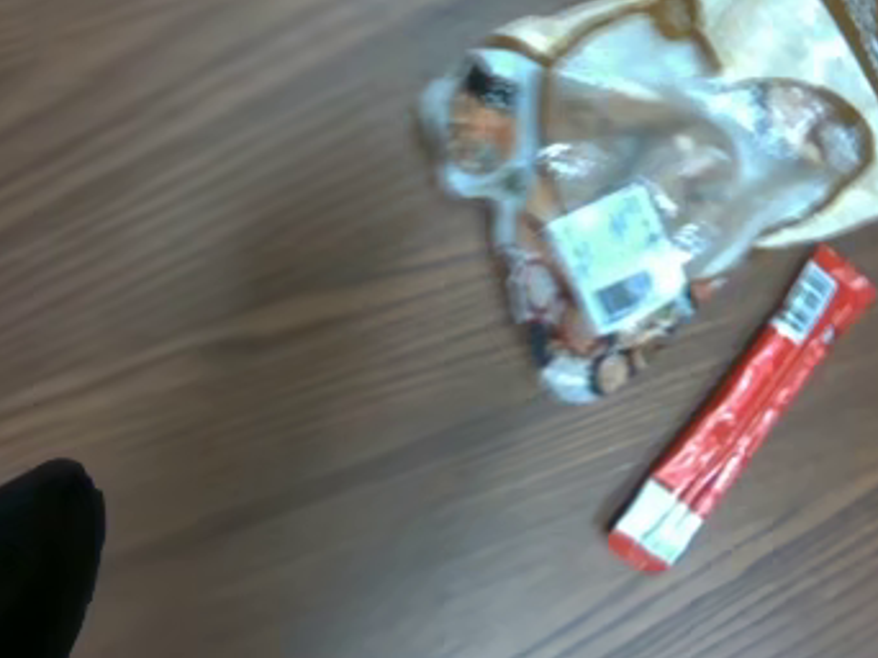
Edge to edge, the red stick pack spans 28mm.
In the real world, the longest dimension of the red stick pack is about 158mm.
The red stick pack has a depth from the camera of 355mm.
